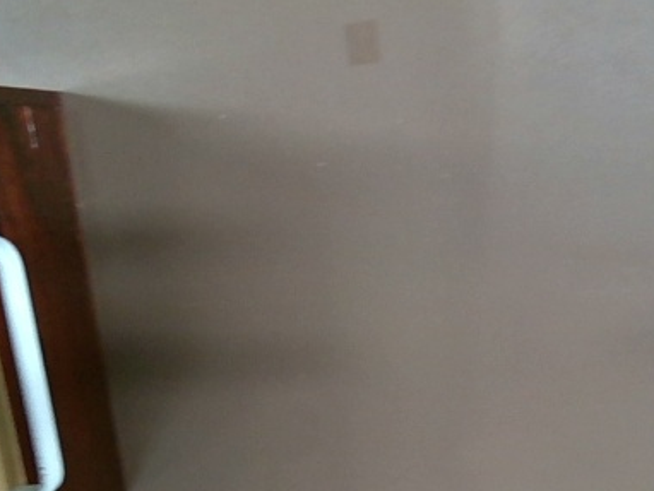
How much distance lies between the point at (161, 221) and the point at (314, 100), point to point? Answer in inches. 6.0 in or so.
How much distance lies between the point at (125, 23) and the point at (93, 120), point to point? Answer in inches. 3.0 in or so.
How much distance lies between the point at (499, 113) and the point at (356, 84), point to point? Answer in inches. 4.3 in or so.
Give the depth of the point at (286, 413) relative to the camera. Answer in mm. Close to 565 mm.
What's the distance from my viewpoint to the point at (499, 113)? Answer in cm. Depth: 49.9 cm.
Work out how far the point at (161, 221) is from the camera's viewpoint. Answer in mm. 541 mm.
